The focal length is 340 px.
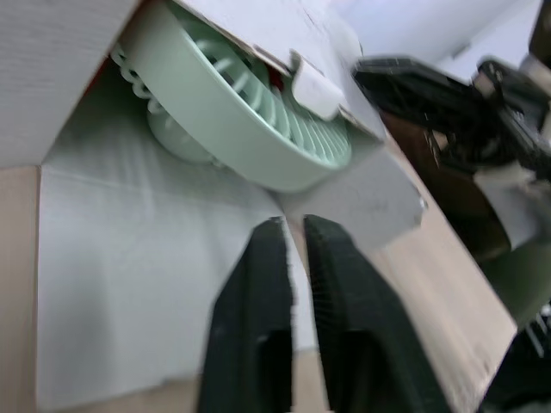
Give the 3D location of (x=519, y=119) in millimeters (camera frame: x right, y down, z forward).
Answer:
(132, -48, 182)

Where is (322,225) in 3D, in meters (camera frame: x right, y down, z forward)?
(0.012, 0.005, 0.087)

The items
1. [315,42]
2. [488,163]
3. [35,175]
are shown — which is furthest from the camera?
[488,163]

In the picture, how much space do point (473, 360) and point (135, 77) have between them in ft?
1.299

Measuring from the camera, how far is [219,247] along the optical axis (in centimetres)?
17.8

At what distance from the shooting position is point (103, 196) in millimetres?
144

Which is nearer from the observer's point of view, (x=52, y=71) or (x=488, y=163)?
(x=52, y=71)

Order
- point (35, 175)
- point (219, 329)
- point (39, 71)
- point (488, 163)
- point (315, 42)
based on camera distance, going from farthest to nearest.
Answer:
point (488, 163) → point (315, 42) → point (35, 175) → point (39, 71) → point (219, 329)

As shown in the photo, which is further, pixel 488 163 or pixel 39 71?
pixel 488 163

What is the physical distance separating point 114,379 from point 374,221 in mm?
178

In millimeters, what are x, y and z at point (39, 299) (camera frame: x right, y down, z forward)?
(-75, 29, 108)

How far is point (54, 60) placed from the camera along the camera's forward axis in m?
0.100

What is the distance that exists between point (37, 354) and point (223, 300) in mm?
73

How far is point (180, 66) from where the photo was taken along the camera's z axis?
11.5 centimetres

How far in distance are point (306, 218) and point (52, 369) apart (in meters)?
0.087

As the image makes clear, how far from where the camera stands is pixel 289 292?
6.7 centimetres

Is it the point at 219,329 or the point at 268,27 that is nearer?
the point at 219,329

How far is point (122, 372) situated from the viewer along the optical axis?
0.368 feet

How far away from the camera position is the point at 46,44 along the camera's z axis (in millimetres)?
95

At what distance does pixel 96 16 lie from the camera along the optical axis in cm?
9.6

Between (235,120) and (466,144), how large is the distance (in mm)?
170

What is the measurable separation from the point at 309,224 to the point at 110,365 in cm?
8.1

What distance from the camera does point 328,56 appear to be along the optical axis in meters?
0.177
